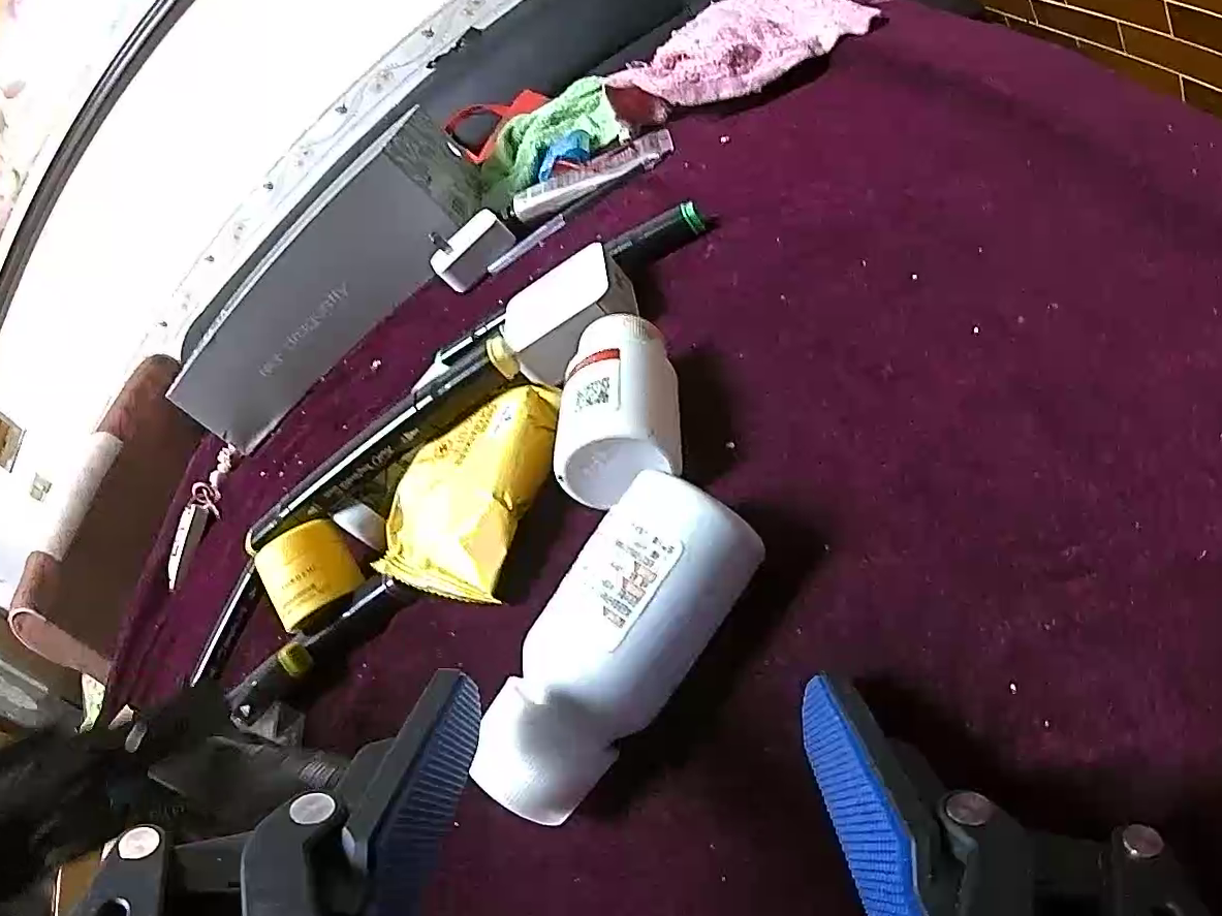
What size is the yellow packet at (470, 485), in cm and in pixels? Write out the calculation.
Physical size: about 7.4 cm
Edges: (428, 593), (508, 388)
Size in pixels = sqrt((508 - 428)^2 + (593 - 388)^2) = 220 px
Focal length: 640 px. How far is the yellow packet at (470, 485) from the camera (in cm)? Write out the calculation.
Distance from the camera = focal length * physical size / size in pixels = 640 * 7.4 / 220 = 21.5 cm
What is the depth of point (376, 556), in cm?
25.8
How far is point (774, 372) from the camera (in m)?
0.182
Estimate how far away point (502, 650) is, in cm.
18.6
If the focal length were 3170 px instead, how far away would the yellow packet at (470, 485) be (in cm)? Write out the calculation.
Distance from the camera = focal length * physical size / size in pixels = 3170 * 7.4 / 220 = 106.6 cm
